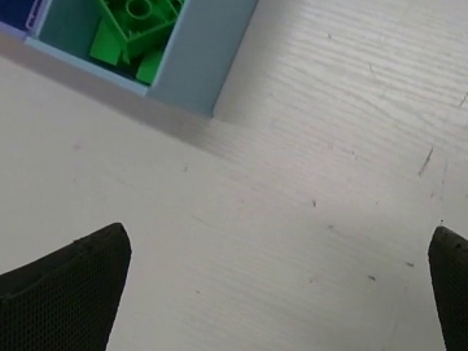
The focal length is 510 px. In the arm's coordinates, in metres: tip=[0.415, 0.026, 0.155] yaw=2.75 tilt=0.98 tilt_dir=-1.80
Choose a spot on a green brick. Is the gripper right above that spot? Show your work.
Green brick: at (138, 12)
Spot straight below the gripper: (343, 228)
Offset right in the picture ≈ -0.104 m
Offset up in the picture ≈ 0.114 m
Picture right, in the arm's axes = (cos(yaw), sin(yaw)) = (cos(2.75), sin(2.75)) = (-0.924, 0.382)
Picture up, in the arm's axes = (-sin(yaw), cos(yaw)) = (-0.382, -0.924)
Move = offset right × picture right + offset up × picture up = -0.104 × (-0.924, 0.382) + 0.114 × (-0.382, -0.924) = (0.053, -0.145) m
Target = tip + move = (0.415, 0.026) + (0.053, -0.145) = (0.468, -0.119) m
Distance to move = √(0.053² + (-0.145)²) = 0.154 m
Lined up (within 0.02 m)? 0.154 ≥ 0.02, so no
